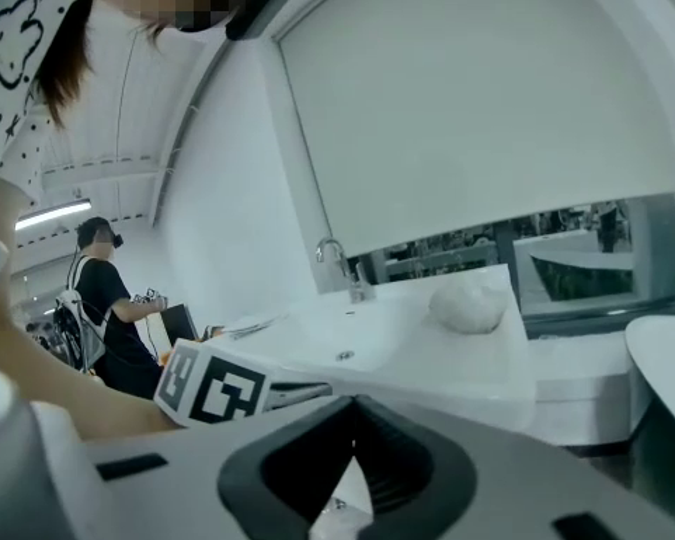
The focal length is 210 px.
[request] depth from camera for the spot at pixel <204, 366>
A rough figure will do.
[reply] 140 mm.
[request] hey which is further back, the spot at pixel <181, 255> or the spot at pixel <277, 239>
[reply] The spot at pixel <181, 255>.
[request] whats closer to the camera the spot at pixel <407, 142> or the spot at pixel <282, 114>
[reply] The spot at pixel <407, 142>.
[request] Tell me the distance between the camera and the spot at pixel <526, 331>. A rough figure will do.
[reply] 706 mm.
